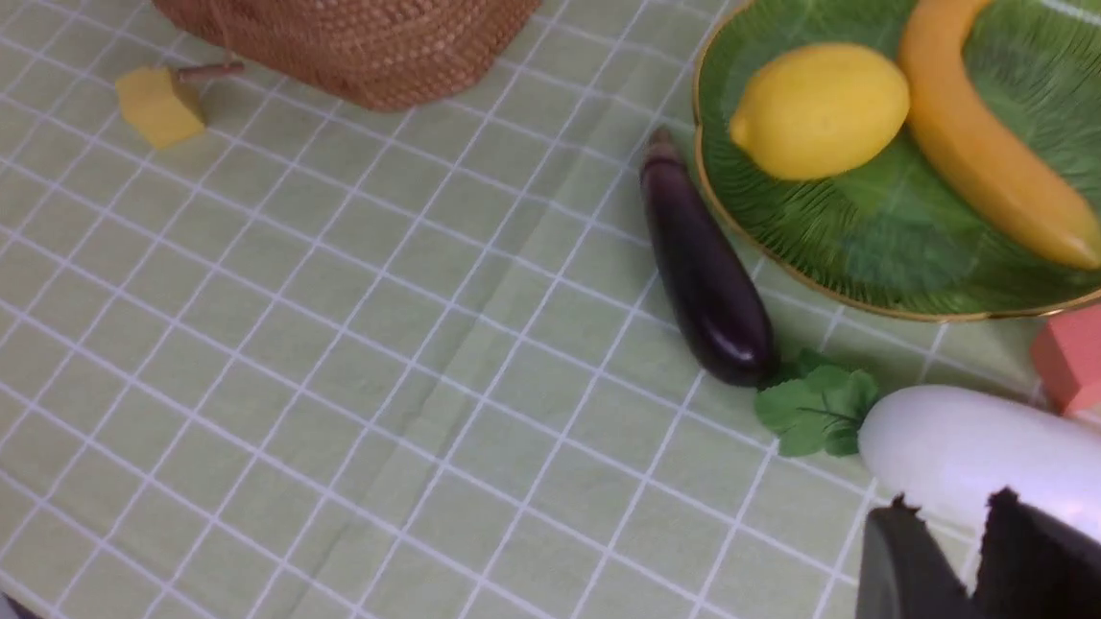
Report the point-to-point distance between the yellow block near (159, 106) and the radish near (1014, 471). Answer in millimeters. Best guess: 513 millimeters.
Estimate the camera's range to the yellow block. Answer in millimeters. It's about 533 millimeters away.
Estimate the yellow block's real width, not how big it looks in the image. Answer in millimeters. 46 millimeters or so.
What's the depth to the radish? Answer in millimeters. Roughly 352 millimeters.
